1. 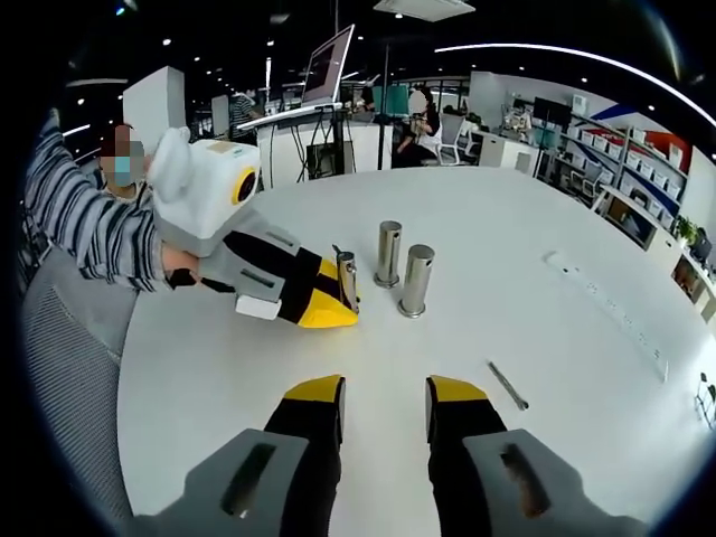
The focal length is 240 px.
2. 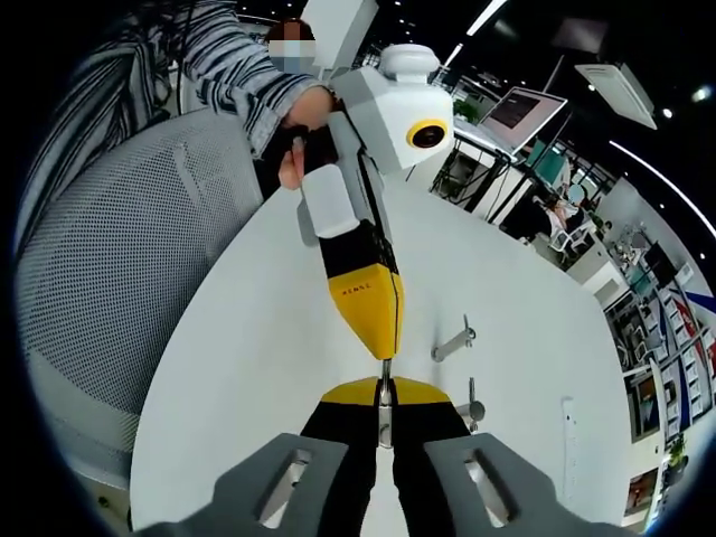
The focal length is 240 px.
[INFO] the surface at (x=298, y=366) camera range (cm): 20.2
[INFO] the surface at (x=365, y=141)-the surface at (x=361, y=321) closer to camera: surface at (x=361, y=321)
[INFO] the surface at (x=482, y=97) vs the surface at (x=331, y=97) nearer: surface at (x=331, y=97)
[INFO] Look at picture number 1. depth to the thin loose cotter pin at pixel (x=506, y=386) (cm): 15.1
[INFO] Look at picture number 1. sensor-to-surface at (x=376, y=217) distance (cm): 36.1
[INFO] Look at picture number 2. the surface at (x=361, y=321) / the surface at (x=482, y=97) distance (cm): 483.1
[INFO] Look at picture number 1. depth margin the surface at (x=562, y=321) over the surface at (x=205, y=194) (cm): 9.4
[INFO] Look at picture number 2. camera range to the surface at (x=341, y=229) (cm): 10.5
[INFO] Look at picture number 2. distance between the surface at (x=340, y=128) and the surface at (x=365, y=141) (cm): 2.5
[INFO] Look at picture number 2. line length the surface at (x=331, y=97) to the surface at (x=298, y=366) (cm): 21.9
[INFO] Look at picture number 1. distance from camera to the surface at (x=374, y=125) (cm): 172.9
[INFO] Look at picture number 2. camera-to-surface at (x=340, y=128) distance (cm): 10.8
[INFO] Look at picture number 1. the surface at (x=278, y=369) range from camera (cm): 16.5
